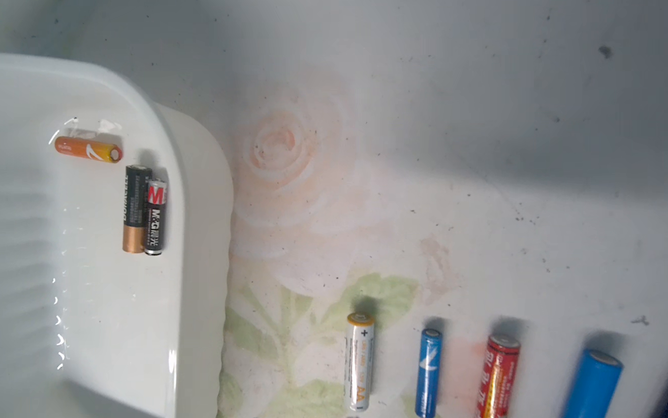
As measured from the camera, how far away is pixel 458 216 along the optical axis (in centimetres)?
17.2

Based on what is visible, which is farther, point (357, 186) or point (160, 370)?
point (160, 370)

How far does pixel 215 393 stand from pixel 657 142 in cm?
24.3

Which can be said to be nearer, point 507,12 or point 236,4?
point 507,12

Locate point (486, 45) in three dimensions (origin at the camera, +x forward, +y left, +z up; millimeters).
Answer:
(163, -64, 65)

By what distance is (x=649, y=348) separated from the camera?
0.163m

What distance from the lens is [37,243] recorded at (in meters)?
0.211

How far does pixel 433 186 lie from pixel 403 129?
0.096 feet

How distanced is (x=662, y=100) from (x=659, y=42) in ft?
0.067

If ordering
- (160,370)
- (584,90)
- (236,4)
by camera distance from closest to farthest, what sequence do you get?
(584,90) < (236,4) < (160,370)

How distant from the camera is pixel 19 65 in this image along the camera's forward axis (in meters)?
0.135

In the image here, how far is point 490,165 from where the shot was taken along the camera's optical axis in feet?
0.550

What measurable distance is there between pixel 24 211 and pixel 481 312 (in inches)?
11.01

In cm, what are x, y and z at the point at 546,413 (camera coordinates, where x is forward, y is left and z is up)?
(17.3, -10.2, -9.4)

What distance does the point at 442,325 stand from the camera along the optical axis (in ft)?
0.585

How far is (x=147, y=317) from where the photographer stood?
0.212 meters

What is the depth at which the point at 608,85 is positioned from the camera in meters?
0.157

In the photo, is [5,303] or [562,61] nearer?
[562,61]

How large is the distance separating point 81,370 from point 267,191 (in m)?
0.199

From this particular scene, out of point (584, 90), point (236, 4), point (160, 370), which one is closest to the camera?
point (584, 90)

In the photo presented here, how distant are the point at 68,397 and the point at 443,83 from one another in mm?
315

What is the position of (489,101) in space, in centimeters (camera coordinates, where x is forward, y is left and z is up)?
(16.5, -6.7, 4.3)

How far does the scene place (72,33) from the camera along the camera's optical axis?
0.205 meters
